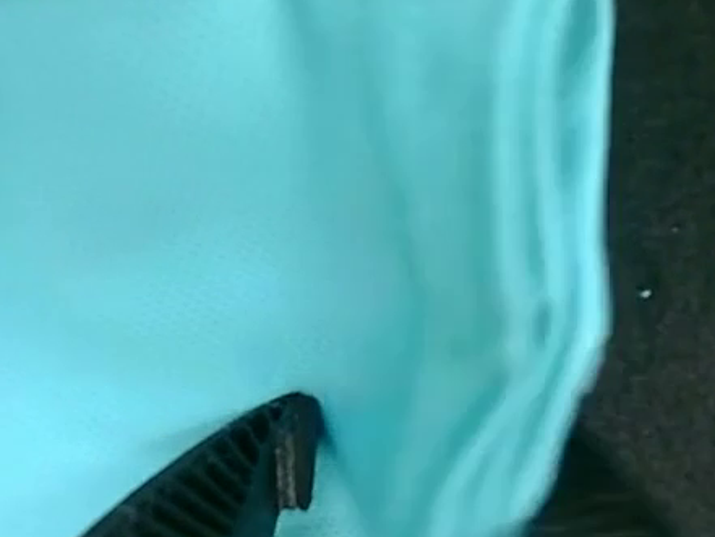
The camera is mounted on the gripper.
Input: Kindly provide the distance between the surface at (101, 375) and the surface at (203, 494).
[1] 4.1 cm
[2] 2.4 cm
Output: 1
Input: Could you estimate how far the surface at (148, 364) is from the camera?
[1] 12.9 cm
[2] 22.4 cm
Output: 1
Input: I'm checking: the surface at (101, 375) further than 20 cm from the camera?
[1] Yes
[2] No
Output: 2
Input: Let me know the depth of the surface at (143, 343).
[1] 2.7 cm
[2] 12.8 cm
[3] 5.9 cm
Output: 2
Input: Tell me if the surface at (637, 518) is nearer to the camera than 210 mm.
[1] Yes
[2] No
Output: 1
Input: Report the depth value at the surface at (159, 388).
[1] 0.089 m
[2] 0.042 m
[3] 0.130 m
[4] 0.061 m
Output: 3
